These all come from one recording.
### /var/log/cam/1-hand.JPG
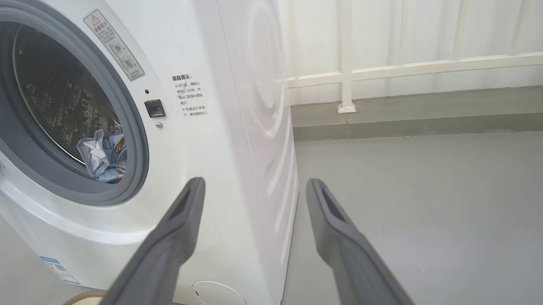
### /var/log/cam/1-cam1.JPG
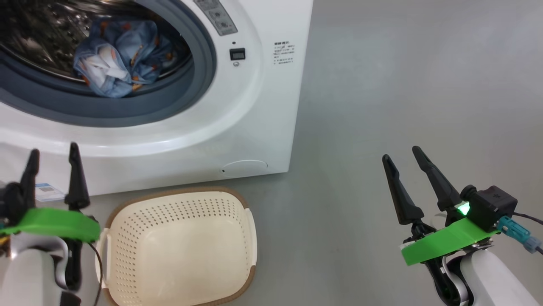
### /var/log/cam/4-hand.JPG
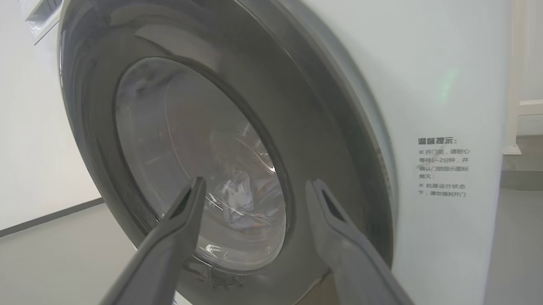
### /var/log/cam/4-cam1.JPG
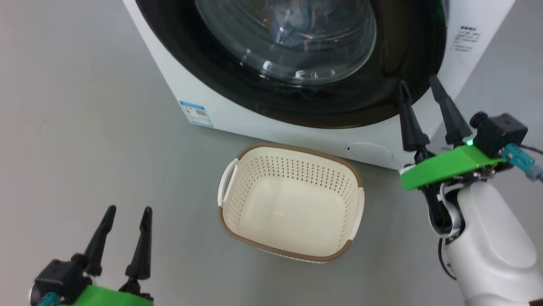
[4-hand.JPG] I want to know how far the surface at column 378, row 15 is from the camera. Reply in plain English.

The distance between the lens and the surface at column 378, row 15 is 16.6 cm.

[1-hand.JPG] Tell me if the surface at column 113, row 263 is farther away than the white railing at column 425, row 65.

no

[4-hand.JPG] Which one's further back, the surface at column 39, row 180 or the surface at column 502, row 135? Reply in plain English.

Checking the surface at column 39, row 180 against the surface at column 502, row 135, the farther from the camera turns out to be the surface at column 39, row 180.

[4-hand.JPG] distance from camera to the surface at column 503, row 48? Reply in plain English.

The distance from the camera to the surface at column 503, row 48 is 14.7 cm.

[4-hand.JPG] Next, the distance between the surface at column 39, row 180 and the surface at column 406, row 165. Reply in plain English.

Between the surface at column 39, row 180 and the surface at column 406, row 165, the distance is 198.7 cm.

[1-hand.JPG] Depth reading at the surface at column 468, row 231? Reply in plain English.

The surface at column 468, row 231 sits 64.4 cm from the camera.

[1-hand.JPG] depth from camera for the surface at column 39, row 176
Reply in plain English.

The z-distance from the camera to the surface at column 39, row 176 is 42.7 cm.

